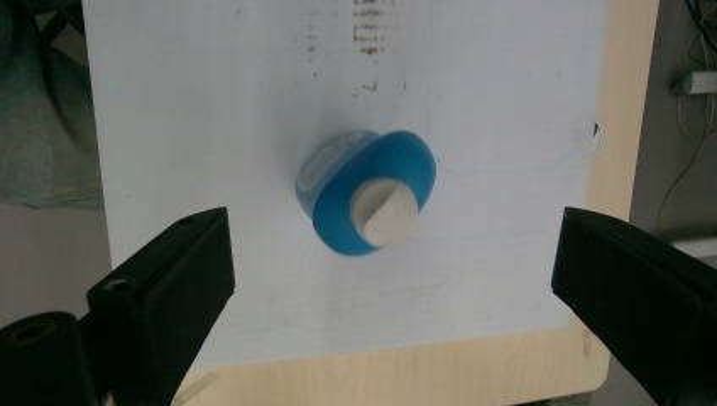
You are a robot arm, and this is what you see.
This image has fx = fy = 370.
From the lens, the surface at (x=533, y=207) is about 418 mm away.
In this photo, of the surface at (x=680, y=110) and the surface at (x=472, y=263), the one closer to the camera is the surface at (x=472, y=263).
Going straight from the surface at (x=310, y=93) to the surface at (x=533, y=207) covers 277 mm.
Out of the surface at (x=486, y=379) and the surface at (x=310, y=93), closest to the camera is the surface at (x=310, y=93).
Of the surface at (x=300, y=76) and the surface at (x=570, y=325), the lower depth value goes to the surface at (x=300, y=76).
